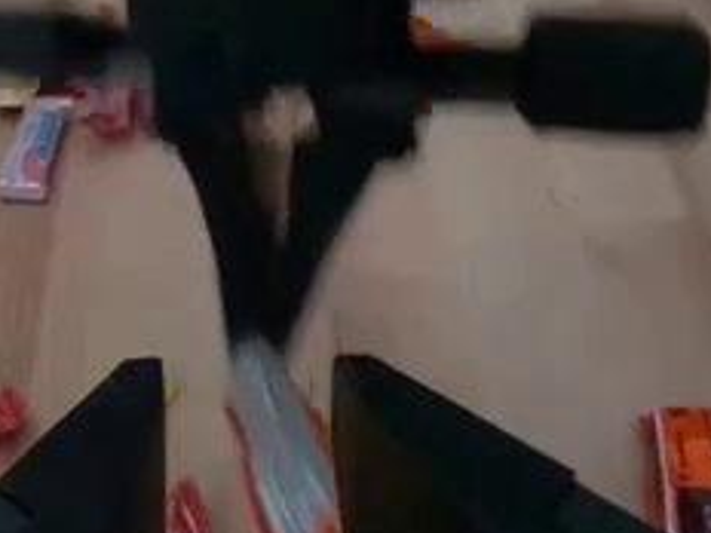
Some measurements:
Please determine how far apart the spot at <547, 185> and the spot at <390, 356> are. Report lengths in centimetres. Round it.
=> approx. 10 cm
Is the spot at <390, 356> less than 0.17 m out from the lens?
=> no
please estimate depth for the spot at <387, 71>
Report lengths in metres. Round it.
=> approx. 0.24 m
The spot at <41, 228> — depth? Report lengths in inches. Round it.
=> approx. 16 in
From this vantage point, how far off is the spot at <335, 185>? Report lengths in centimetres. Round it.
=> approx. 25 cm
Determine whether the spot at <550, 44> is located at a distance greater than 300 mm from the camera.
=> no
